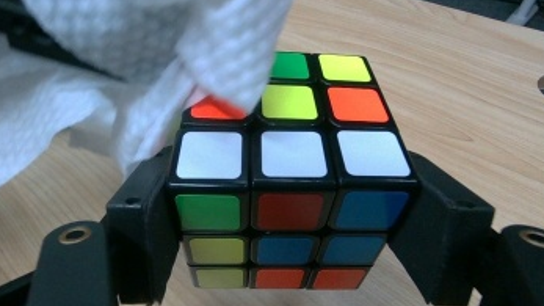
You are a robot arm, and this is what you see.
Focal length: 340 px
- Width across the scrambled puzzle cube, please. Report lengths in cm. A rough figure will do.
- The scrambled puzzle cube is roughly 5 centimeters across.
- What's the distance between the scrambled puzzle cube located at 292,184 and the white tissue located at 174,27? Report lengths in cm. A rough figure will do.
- The actual distance between the scrambled puzzle cube located at 292,184 and the white tissue located at 174,27 is close to 4 centimeters.
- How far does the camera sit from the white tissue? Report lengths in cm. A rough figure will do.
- The z-distance from the camera to the white tissue is 7 centimeters.
